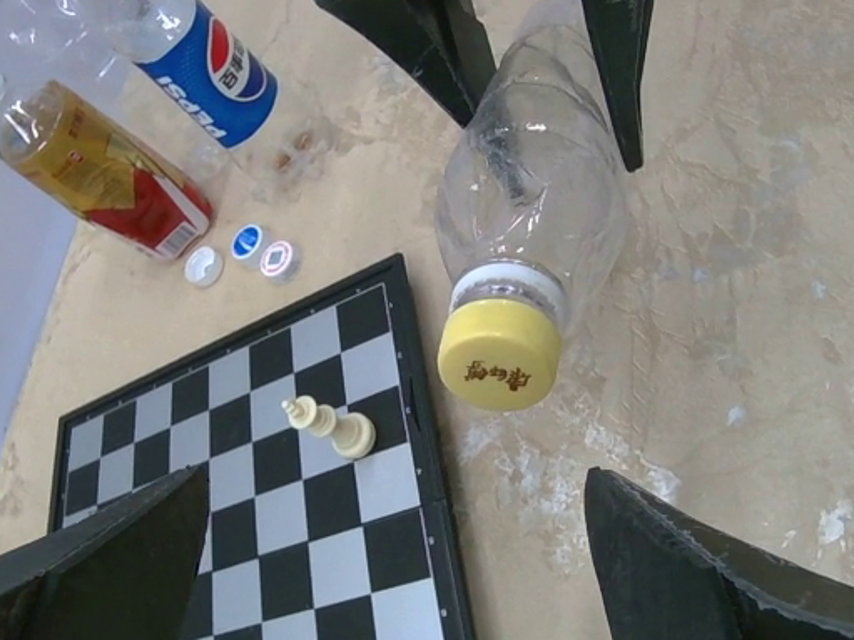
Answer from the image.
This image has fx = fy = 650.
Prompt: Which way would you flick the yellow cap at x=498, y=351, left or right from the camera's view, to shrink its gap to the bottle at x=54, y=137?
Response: left

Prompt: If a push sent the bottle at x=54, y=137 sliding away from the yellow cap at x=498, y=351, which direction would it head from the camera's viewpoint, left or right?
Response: left

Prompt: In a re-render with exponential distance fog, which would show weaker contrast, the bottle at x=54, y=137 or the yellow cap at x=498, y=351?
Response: the bottle

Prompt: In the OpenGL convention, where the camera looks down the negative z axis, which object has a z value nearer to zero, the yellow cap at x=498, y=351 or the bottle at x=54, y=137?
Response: the yellow cap

